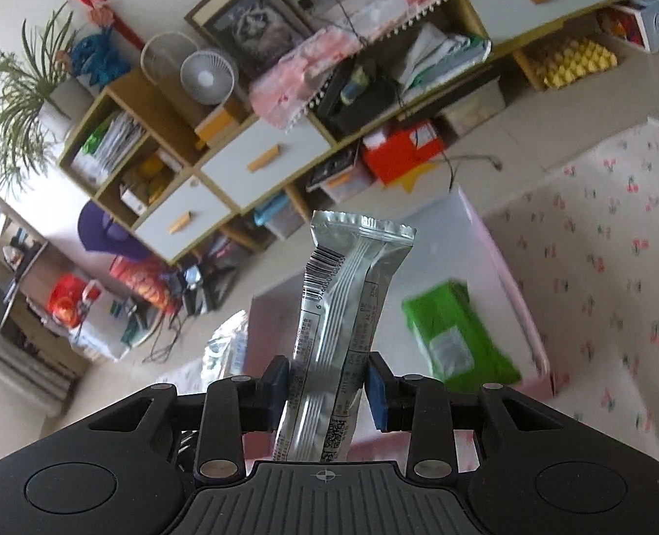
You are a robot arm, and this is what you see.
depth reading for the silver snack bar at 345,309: 12 cm
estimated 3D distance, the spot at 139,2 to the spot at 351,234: 136 cm
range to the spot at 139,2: 88 cm
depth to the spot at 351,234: 12 cm
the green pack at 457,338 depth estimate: 22 cm
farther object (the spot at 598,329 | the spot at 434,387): The spot at 598,329
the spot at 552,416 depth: 7 cm
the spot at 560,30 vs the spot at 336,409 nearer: The spot at 336,409
